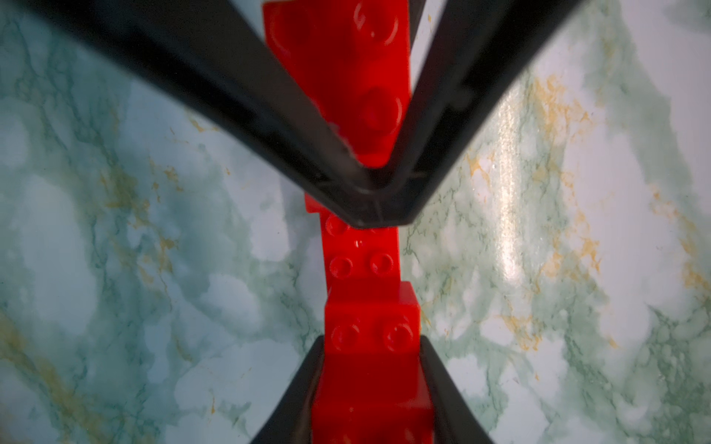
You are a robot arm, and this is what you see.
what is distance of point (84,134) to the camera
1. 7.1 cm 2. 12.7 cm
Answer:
2
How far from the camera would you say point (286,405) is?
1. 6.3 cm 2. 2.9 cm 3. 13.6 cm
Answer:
1
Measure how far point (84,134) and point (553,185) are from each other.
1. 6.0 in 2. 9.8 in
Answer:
2
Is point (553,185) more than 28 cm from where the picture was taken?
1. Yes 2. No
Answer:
2
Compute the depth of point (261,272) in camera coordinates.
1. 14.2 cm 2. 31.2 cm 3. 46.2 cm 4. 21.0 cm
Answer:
1
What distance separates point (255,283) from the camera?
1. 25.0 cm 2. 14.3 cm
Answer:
2
